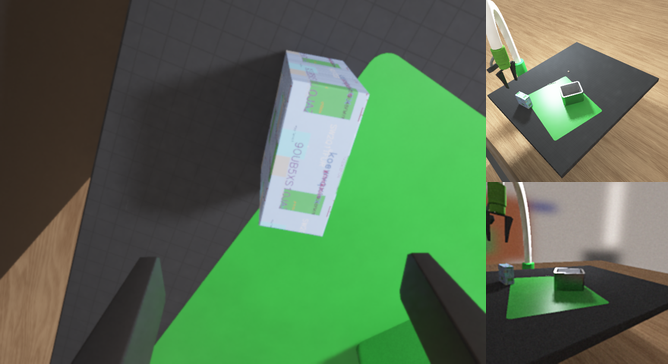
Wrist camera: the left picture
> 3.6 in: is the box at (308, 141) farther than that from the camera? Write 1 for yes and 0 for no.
1
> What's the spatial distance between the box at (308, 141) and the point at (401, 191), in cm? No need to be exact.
Around 13 cm, point to point.
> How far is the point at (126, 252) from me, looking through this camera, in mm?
Looks like 337 mm.
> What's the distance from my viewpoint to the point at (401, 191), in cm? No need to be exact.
About 29 cm.
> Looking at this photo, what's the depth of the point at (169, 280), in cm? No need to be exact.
It's about 35 cm away.
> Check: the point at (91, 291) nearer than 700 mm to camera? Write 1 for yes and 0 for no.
1
